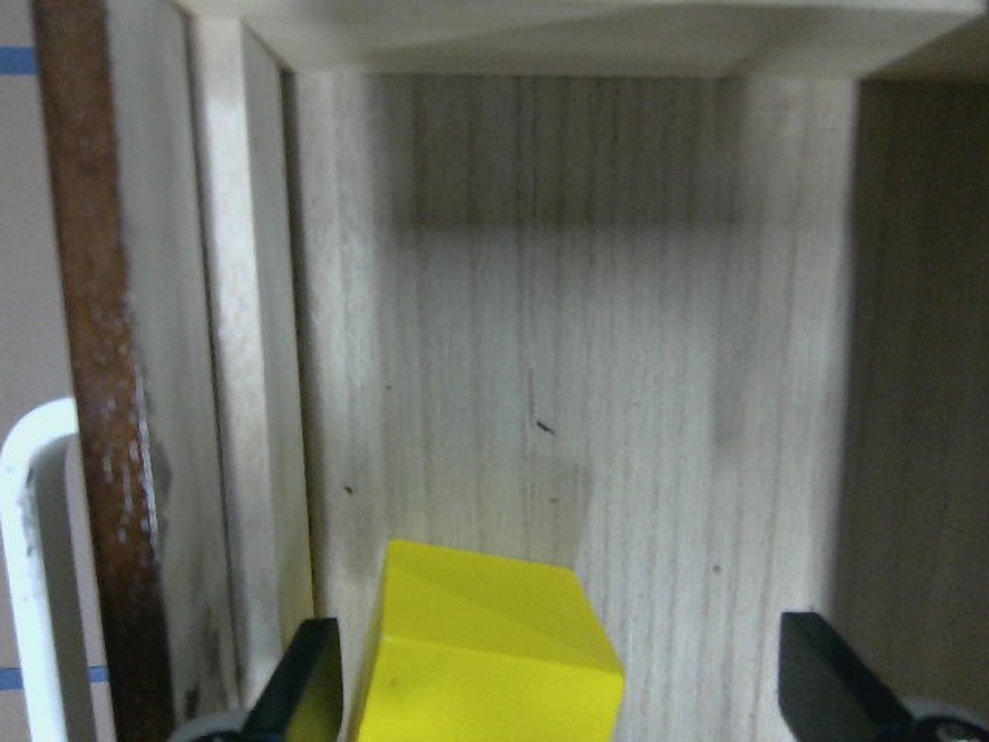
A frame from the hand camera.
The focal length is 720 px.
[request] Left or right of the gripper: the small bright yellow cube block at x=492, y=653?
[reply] left
